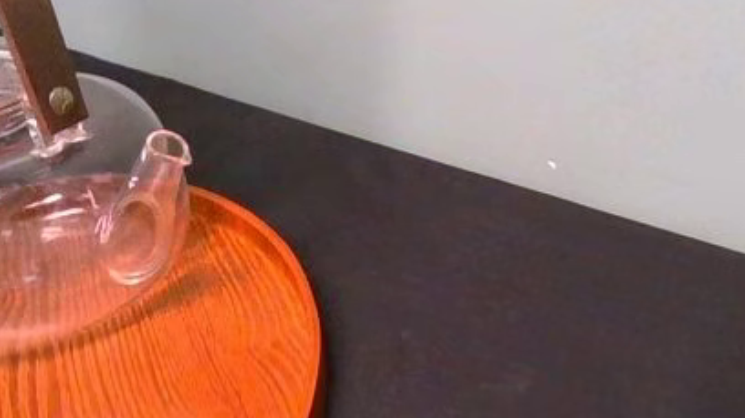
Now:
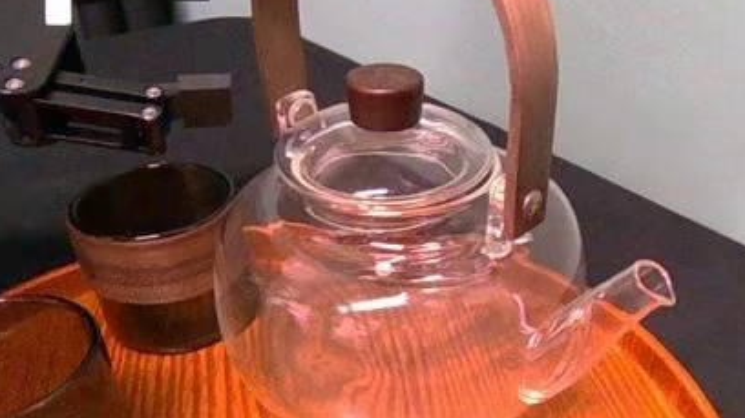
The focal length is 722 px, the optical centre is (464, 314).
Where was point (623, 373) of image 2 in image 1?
[244, 257]
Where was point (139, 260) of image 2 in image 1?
out of view
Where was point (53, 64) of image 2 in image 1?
out of view
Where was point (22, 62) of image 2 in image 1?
out of view
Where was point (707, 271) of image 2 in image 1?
[345, 169]
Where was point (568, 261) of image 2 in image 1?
[139, 156]
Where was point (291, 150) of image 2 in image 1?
out of view
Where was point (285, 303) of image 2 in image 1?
out of view
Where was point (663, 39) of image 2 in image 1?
out of view
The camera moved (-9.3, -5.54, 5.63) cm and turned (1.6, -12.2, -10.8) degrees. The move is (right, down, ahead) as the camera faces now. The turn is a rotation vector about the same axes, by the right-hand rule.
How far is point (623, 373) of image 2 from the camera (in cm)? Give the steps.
Same point in image 1: (244, 257)
Lens distortion: small
Without the rotation = (244, 257) rotated by (-1.6, 12.2, 10.8) degrees = (415, 255)
Parallax in x = 415 - 623 = -208 px
Pixels from centre = 415 - 464 = -49 px
Depth = (focal length × move right - pixels from centre × move ahead) / parallax = (722 × (-9.3) - (-49) × 5.63) / (-208) = (-6714.6 - (-275.87)) / (-208) = -6438.73 / (-208) = 31.0 cm
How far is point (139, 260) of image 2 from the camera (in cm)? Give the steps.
Same point in image 1: out of view, so can't triangulate
Estimated depth ≈ 28.4 cm
